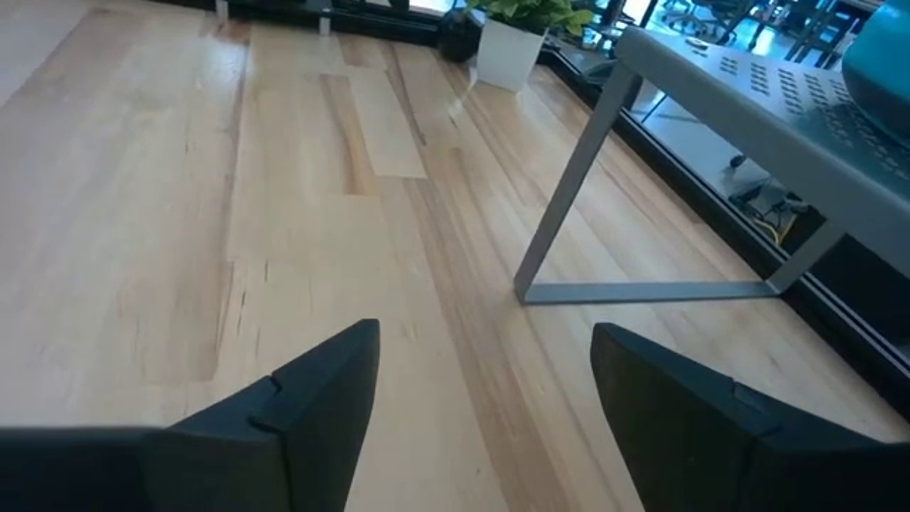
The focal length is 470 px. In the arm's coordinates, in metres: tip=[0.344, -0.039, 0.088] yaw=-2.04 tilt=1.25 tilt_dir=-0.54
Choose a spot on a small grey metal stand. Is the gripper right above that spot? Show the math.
Small grey metal stand: pixel (775, 105)
Where the gripper would land: below the picture
Offset right in the picture ≈ 0.077 m
Offset up in the picture ≈ 0.064 m
Picture right, in the arm's axes = (cos(yaw), sin(yaw)) = (cos(-2.04), sin(-2.04)) = (-0.452, -0.892)
Picture up, in the arm's axes = (-sin(yaw), cos(yaw)) = (0.892, -0.452)
Move = offset right · picture right + offset up · picture up = 0.077 · (-0.452, -0.892) + 0.064 · (0.892, -0.452) = (0.022, -0.098) m
New position = tip + move = (0.344, -0.039) + (0.022, -0.098) = (0.366, -0.137) m
Length of the move = √(0.022² + (-0.098)²) = 0.100 m
Lined up (within 0.02 m)? 0.100 ≥ 0.02, so no
